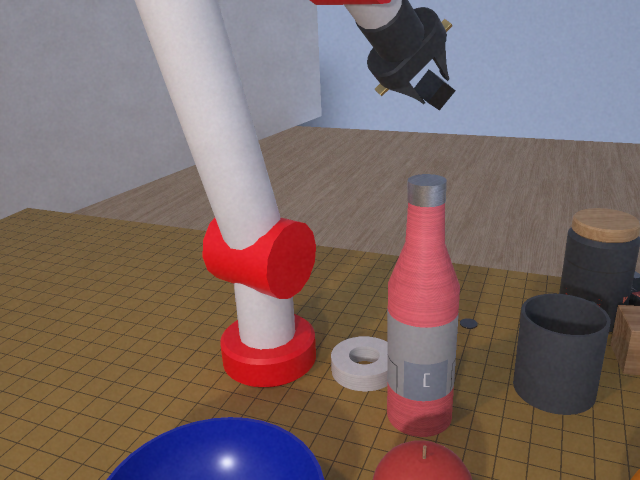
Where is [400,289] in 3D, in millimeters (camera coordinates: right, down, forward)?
(66, 40, 475)

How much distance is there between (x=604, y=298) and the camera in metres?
0.632

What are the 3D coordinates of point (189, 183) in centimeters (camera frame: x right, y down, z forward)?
(-90.1, -39.0, 402.6)

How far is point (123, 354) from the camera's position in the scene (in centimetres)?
66.0

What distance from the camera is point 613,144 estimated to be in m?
4.461

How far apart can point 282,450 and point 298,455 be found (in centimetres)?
1.8

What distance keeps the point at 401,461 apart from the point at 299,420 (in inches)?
6.27

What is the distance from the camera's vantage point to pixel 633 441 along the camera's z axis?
50.6 centimetres

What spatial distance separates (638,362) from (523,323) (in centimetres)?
14.1

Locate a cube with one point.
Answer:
[434,90]

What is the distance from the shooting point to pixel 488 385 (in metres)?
0.583

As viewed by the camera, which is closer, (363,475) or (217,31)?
(217,31)

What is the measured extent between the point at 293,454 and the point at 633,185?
3756 millimetres

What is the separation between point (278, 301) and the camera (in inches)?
22.83

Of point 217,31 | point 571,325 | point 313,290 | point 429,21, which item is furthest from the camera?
point 313,290

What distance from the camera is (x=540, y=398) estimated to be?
0.543 meters

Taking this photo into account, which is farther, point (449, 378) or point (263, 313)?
point (263, 313)

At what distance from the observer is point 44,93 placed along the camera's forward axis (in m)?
3.306
